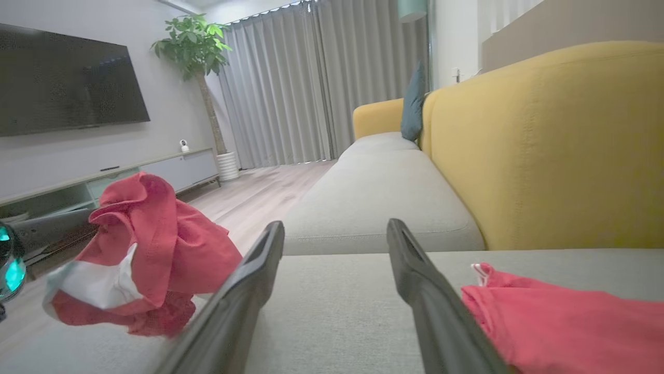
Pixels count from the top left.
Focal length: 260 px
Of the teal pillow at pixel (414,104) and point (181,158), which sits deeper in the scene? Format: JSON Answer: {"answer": "point (181,158)"}
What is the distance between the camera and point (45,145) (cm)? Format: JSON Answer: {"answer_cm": 183.4}
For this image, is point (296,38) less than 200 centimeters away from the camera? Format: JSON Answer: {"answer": false}
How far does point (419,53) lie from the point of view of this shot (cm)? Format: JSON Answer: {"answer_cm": 323.6}
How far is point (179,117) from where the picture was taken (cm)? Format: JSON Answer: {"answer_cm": 308.3}
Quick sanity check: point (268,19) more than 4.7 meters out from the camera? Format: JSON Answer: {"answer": false}
